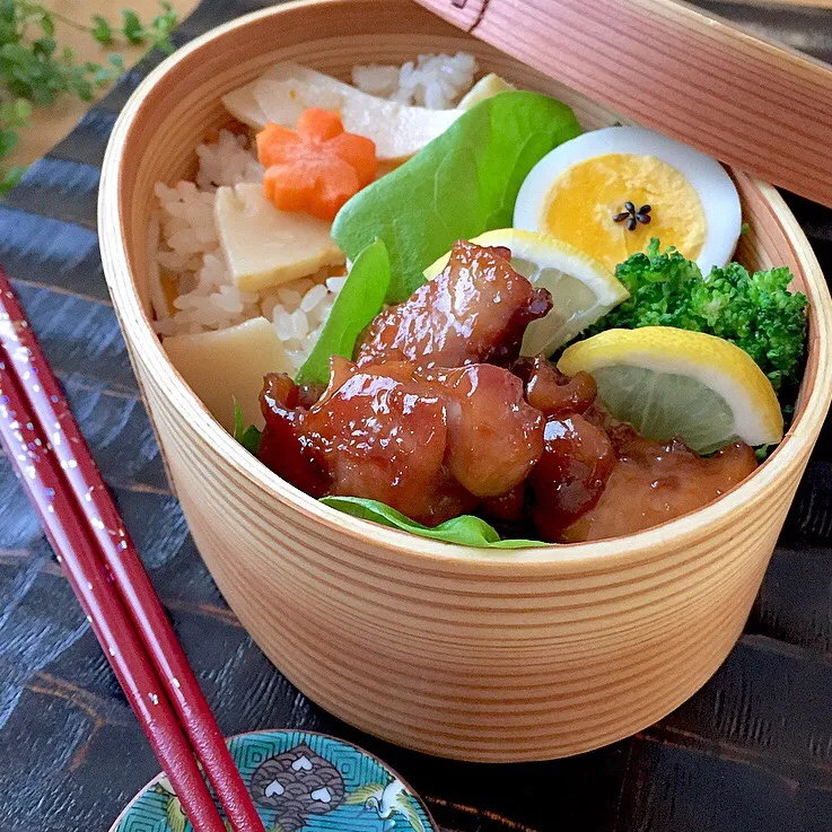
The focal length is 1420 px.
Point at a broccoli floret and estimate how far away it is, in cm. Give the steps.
Pixel: (718, 309)
Edges: (616, 273), (804, 339)
Span in the image = sqrt((804 - 616)^2 + (339 - 273)^2) = 199 px
Actual span: about 3.8 cm
Distance = focal length * actual span / span in the image = 1420 * 3.8 / 199 = 27.1 cm
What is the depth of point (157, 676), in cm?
26.2
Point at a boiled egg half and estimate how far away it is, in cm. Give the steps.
Pixel: (631, 196)
Edges: (523, 183), (739, 210)
Span in the image = sqrt((739 - 523)^2 + (210 - 183)^2) = 218 px
Actual span: about 4.7 cm
Distance = focal length * actual span / span in the image = 1420 * 4.7 / 218 = 30.6 cm
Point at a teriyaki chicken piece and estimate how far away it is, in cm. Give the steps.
Pixel: (460, 315)
Edges: (356, 358), (545, 290)
Span in the image = sqrt((545 - 356)^2 + (358 - 290)^2) = 201 px
Actual span: about 3.7 cm
Distance = focal length * actual span / span in the image = 1420 * 3.7 / 201 = 26.1 cm
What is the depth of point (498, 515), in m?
0.25
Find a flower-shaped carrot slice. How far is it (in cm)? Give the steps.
Pixel: (315, 164)
Edges: (261, 161), (377, 165)
Span in the image = sqrt((377 - 261)^2 + (165 - 161)^2) = 116 px
Actual span: about 2.7 cm
Distance = focal length * actual span / span in the image = 1420 * 2.7 / 116 = 33.1 cm
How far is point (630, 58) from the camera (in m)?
0.29
